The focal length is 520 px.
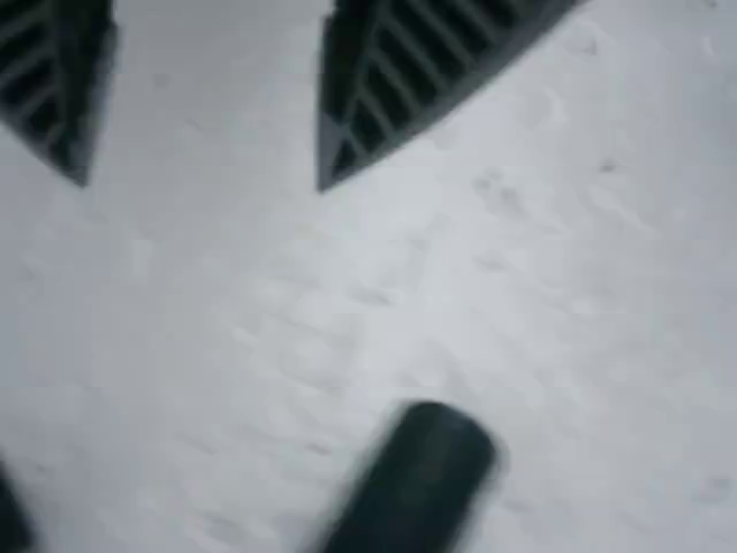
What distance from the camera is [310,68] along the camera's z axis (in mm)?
160

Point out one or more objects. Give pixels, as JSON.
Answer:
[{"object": "black sleeve", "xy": [419, 472]}]

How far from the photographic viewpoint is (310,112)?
16.6 centimetres
